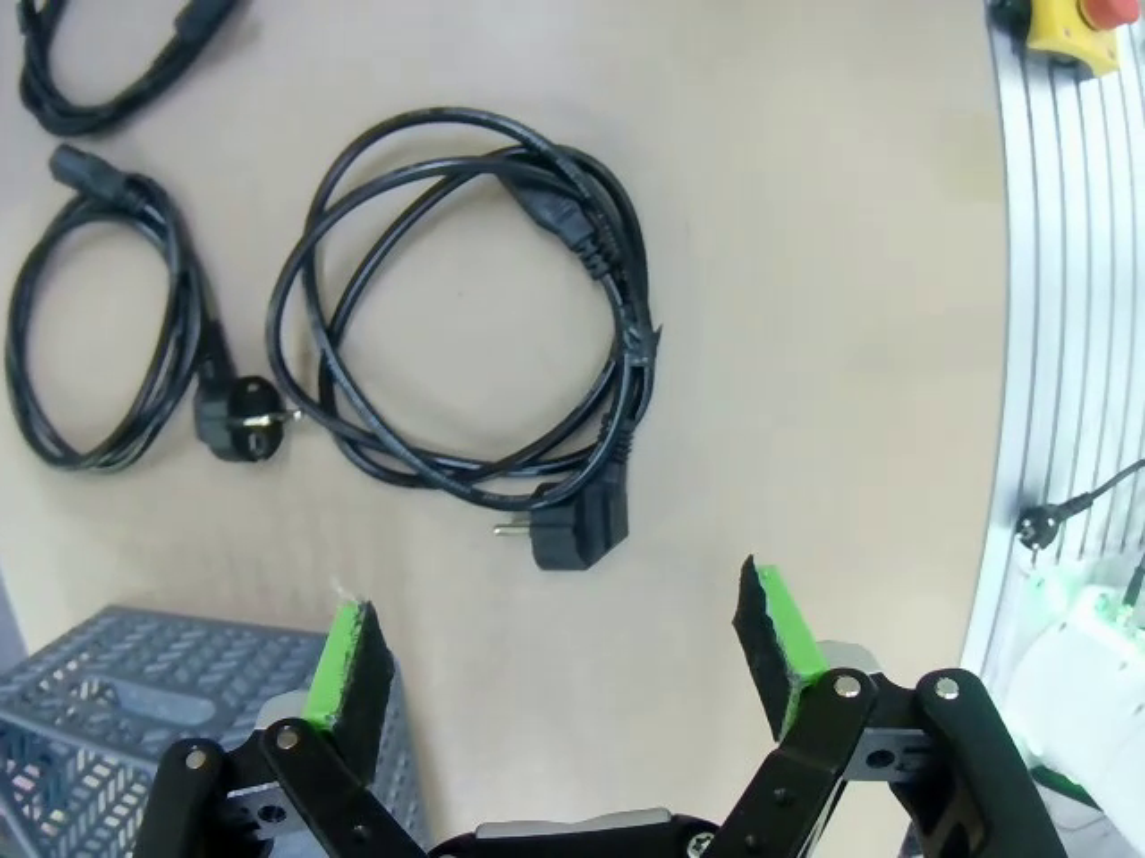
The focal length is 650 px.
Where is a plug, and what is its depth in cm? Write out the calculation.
Location: (575, 531)
Edges: (562, 503), (595, 561)
Span in the image = √((595 − 562)² + (561 − 503)²) = 67 px
Actual span ≈ 2.7 cm
Distance from the camera = focal length × actual span ÷ span in the image = 650 × 2.7 ÷ 67 = 26.2 cm
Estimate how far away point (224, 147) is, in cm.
24.8
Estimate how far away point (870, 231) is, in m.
0.25
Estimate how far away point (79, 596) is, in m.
0.31
